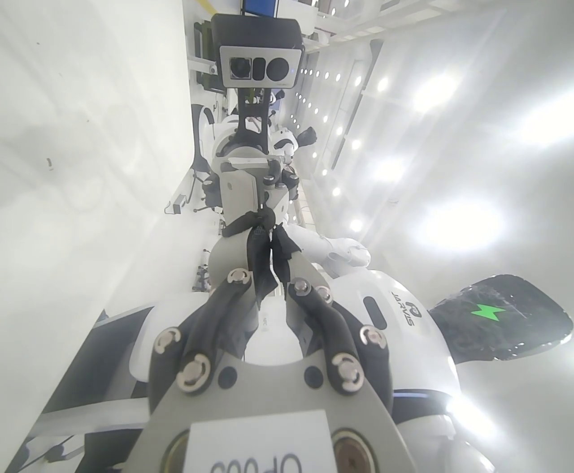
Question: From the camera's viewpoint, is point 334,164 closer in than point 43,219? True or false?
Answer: False

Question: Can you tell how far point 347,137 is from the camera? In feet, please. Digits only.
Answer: 18.2

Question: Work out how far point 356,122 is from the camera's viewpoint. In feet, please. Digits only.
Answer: 17.2

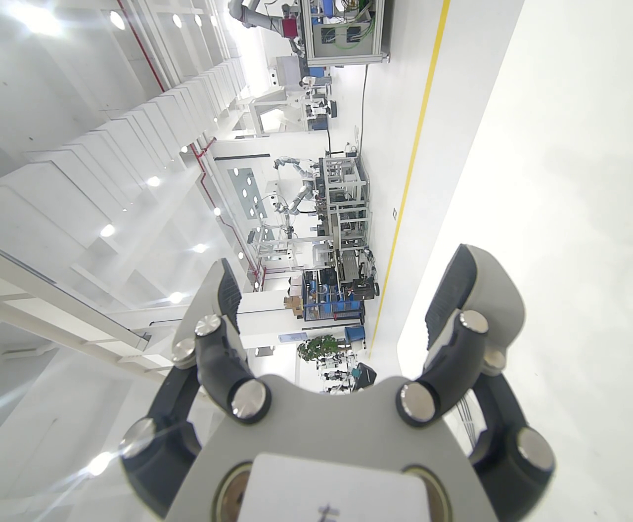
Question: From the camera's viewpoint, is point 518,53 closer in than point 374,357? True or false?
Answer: True

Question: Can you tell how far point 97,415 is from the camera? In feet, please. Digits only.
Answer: 12.3

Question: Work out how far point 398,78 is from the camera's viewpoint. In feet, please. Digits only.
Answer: 7.7

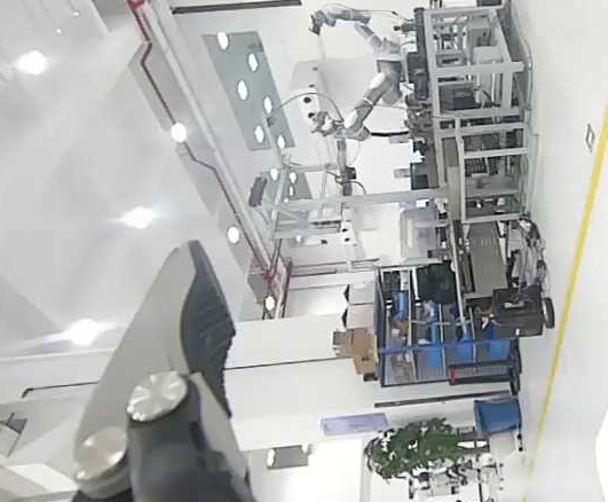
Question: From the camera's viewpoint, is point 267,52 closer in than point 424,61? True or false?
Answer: False

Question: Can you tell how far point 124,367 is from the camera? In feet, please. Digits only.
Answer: 0.3

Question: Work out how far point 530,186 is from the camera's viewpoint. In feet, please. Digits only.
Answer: 13.5

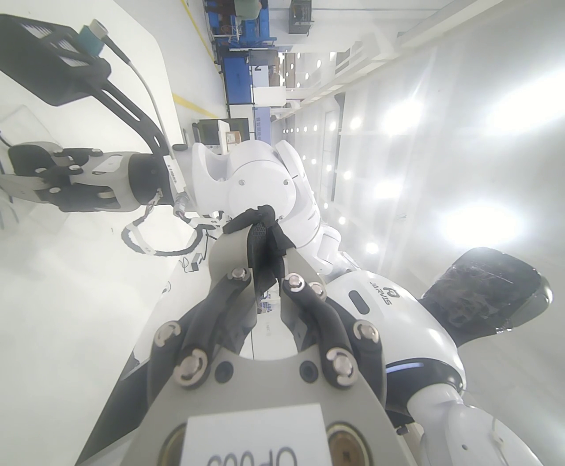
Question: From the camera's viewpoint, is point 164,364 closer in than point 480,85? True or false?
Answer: True

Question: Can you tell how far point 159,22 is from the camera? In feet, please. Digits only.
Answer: 6.9

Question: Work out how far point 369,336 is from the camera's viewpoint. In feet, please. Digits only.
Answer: 0.2

